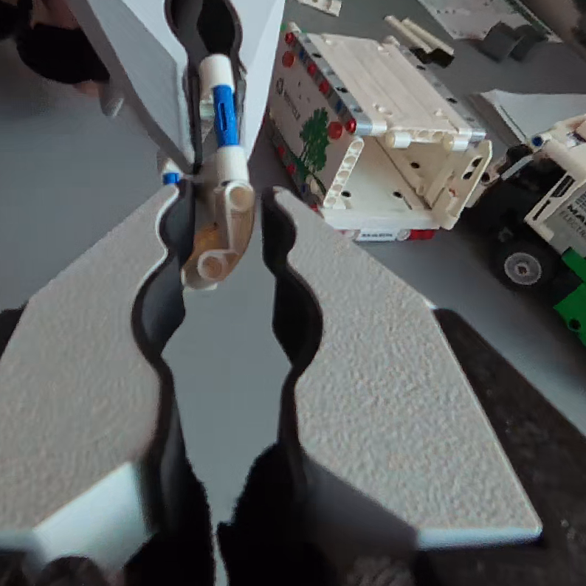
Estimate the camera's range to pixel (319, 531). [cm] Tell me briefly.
I'd estimate 7.6 cm.
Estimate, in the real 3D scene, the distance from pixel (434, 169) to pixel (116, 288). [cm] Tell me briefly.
Close to 25.1 cm.
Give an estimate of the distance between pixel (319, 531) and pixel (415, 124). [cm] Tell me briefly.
Straight line: 22.9 cm.
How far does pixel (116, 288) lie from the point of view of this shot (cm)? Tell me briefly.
The depth is 9.7 cm.
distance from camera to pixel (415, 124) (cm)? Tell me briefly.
27.2 cm.
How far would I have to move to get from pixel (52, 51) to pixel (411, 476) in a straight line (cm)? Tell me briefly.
About 19.5 cm, straight-line.
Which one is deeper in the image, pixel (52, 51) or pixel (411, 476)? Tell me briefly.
Pixel (52, 51) is deeper.
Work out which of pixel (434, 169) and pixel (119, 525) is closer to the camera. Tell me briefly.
Pixel (119, 525) is closest.
